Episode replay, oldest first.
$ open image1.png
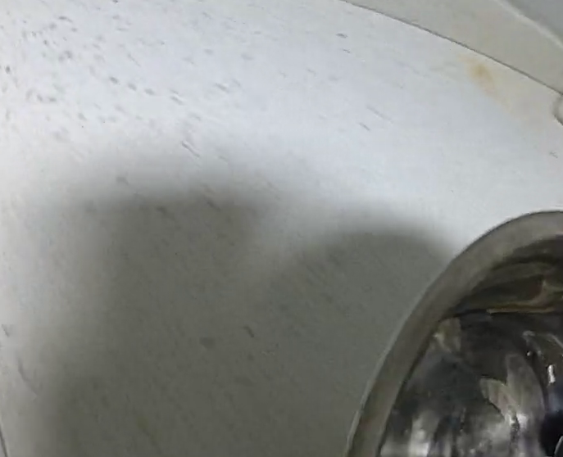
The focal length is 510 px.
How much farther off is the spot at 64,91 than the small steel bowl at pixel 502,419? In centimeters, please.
Around 3.6 cm
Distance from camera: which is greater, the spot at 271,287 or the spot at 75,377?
The spot at 271,287
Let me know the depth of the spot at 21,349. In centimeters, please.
Around 14.3 cm
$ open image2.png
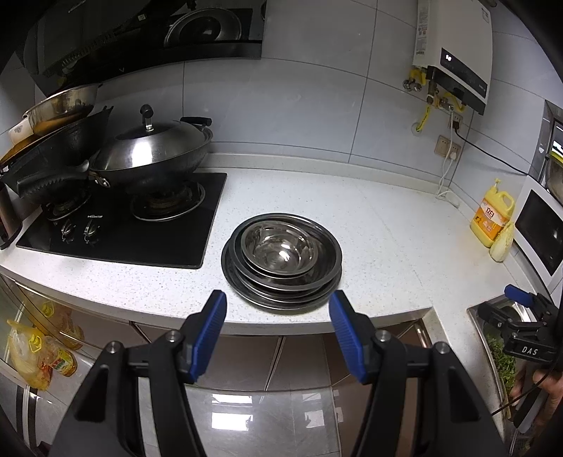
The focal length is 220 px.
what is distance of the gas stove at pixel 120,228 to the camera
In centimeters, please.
Around 42.8 cm
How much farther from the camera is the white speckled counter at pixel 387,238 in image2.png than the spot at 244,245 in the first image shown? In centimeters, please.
31.7 cm
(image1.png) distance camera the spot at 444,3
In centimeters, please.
Around 31.3 cm
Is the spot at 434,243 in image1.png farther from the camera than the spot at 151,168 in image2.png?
No
